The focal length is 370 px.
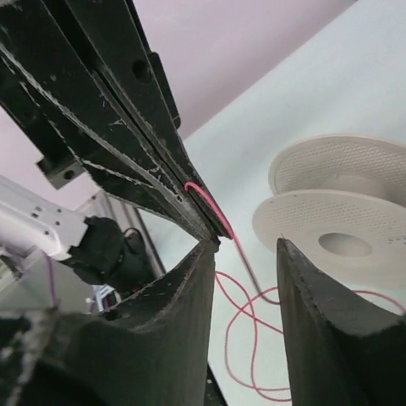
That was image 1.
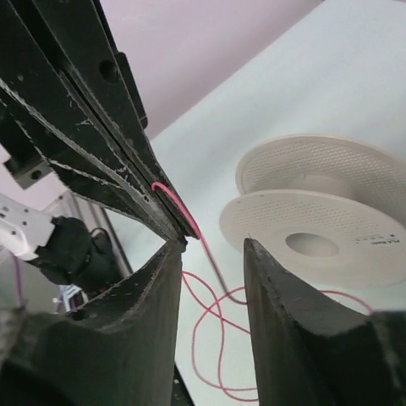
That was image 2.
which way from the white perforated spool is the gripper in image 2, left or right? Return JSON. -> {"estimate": "left"}
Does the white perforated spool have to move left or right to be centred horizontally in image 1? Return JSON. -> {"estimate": "left"}
